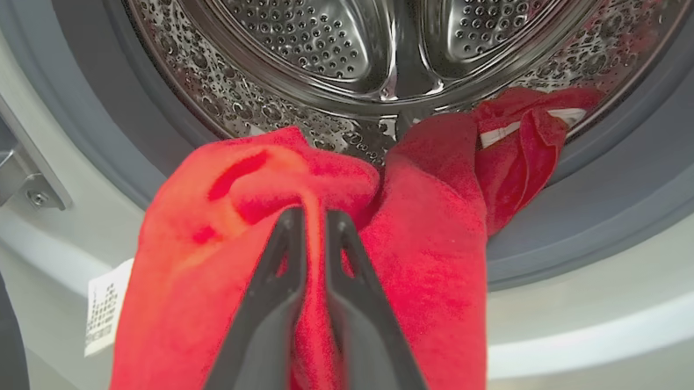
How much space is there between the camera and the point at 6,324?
0.205 metres

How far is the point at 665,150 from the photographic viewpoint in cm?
20.8

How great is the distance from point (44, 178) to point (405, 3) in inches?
16.73

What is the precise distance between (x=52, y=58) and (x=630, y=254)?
0.308m

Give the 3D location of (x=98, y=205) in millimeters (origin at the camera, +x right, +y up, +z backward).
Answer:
(-142, -6, -237)

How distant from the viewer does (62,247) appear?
0.248m

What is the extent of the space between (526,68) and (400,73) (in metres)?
0.153

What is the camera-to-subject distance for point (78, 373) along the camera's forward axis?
0.381 m

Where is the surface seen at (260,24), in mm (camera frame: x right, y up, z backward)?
(-110, 218, -534)

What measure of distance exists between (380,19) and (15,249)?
44.1cm

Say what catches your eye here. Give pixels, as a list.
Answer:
- clothes (199, 263)

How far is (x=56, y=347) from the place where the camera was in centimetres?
35.3

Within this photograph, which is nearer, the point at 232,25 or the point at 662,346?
the point at 662,346

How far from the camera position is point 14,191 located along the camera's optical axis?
0.208 meters

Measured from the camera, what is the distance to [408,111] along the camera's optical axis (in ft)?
1.862

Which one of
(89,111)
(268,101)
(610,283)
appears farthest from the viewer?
(268,101)

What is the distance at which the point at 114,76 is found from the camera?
0.669 feet

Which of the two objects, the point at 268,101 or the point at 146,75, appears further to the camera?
the point at 268,101
